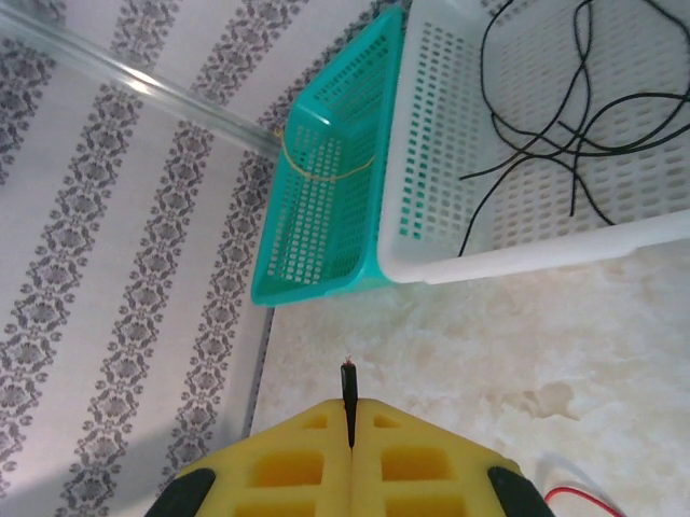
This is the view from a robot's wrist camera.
[request] Tell me how far into the scene the point at (304, 487) sits, measured from the camera. Reply in plain English.
[reply] The depth of the point at (304, 487) is 6.0 cm.
[request] hey which is further back, the point at (601, 471) or the point at (108, 168)
Reply in plain English.
[reply] Of the pair the point at (601, 471) and the point at (108, 168), the one farther out is the point at (108, 168).
[request] Out of the point at (289, 275) and the point at (435, 329), which one is the farther away? Reply in plain English.
[reply] For the point at (289, 275) versus the point at (435, 329), the deeper object is the point at (289, 275).
